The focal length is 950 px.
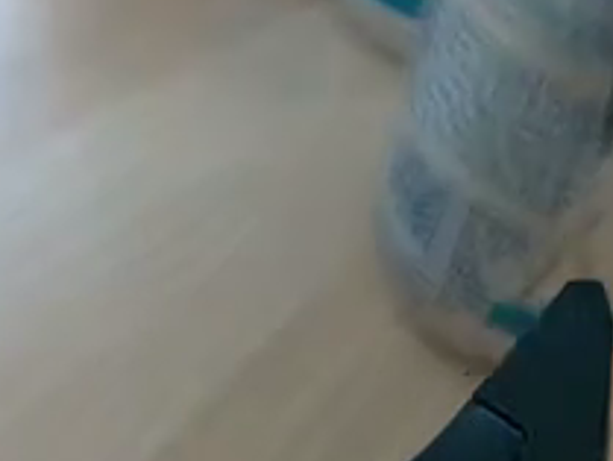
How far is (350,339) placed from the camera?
15.2cm

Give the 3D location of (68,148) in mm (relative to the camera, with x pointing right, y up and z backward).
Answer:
(-38, 14, -170)

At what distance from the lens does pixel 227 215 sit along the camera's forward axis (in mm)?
165

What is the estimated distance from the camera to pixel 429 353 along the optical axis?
0.152 metres

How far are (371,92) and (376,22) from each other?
0.048ft

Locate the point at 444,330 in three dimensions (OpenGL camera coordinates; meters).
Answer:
(0.022, -0.016, -0.152)

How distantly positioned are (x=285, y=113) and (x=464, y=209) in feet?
0.182

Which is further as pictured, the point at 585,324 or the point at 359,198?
the point at 359,198

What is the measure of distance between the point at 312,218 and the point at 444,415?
41 millimetres

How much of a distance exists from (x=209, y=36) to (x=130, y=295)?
6.1 centimetres

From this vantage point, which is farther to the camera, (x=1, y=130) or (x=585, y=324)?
(x=1, y=130)

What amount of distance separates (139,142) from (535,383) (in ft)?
0.364

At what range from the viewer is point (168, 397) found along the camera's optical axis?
14.4 centimetres

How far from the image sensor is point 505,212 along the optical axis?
0.132m

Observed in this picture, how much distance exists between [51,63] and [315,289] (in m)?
0.065

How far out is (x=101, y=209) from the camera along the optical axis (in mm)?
163

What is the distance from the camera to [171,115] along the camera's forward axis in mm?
178

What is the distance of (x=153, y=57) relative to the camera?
7.32 inches

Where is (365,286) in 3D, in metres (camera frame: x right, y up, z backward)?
(0.010, -0.009, -0.159)

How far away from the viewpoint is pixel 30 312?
0.492 ft
